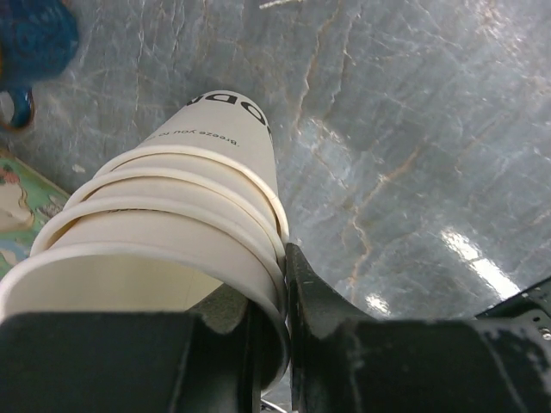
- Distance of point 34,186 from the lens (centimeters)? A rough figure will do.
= 28
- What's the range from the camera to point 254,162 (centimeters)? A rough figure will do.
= 14
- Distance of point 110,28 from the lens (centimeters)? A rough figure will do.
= 23
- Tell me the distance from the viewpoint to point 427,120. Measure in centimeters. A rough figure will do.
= 24
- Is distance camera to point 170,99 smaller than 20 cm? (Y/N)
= N
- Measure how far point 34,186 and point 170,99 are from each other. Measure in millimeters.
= 140
